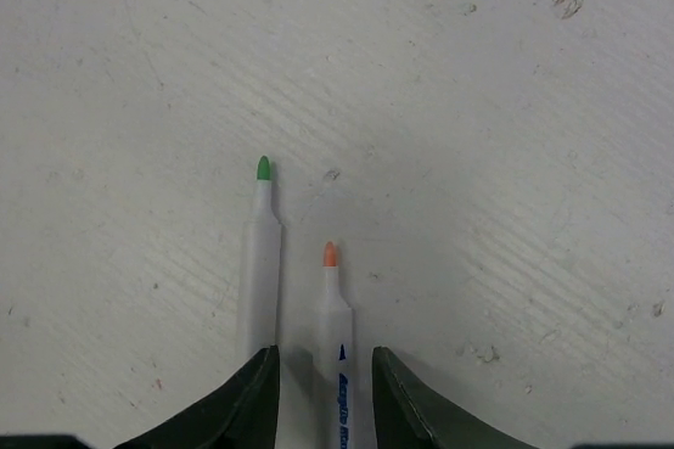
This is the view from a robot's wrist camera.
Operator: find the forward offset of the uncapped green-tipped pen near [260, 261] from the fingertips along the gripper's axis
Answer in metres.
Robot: 0.015 m
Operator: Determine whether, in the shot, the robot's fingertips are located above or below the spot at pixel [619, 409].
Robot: above
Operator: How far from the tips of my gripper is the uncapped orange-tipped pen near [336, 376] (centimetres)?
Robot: 1.5 cm
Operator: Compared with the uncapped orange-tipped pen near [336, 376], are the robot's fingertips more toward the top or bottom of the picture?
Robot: top
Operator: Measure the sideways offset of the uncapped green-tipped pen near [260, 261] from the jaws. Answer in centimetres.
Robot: 1.9 cm to the left
